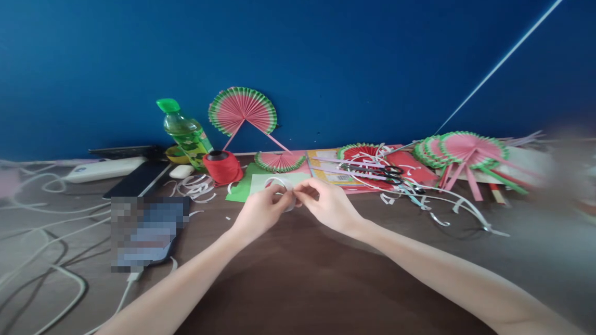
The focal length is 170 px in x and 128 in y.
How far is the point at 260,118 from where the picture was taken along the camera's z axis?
38.9cm

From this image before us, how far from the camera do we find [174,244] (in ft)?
0.830

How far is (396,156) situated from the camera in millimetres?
462

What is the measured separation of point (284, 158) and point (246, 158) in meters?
0.106

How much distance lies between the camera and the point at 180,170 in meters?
0.390

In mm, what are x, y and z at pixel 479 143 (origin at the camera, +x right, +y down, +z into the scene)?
(439, -75, 430)

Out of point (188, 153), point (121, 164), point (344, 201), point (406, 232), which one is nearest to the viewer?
point (344, 201)

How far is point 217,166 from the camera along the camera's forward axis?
1.084ft

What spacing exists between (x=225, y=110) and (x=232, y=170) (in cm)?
17.3

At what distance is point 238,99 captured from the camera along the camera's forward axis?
350mm

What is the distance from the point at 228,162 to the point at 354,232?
0.934ft

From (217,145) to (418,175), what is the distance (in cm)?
86.1

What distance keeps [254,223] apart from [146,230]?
214mm

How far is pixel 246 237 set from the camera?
198 millimetres

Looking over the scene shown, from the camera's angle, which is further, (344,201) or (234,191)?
(234,191)

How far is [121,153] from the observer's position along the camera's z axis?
39.8 cm

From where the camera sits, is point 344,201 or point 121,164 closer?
point 344,201

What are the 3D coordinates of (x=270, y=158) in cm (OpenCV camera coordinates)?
(-7.5, -3.1, 44.7)

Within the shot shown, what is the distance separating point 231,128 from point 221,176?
0.156 meters

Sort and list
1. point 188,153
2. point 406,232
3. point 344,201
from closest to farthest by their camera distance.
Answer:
point 344,201 < point 406,232 < point 188,153

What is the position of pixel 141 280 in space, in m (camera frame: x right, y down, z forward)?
(-0.230, 0.220, 0.218)

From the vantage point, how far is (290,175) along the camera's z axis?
402 millimetres
